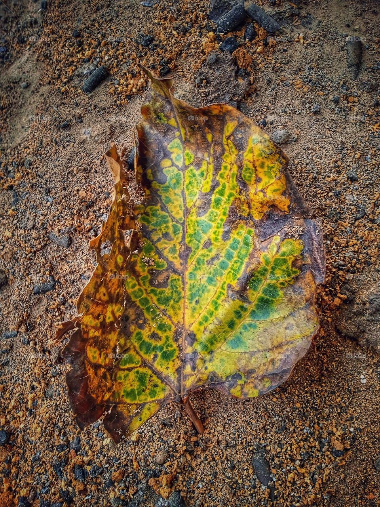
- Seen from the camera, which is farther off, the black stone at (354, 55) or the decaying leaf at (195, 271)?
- the black stone
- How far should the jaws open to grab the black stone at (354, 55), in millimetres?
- around 7 mm
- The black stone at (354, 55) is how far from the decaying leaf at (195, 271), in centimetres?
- around 12.8 cm
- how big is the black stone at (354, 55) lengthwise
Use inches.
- around 0.8 in
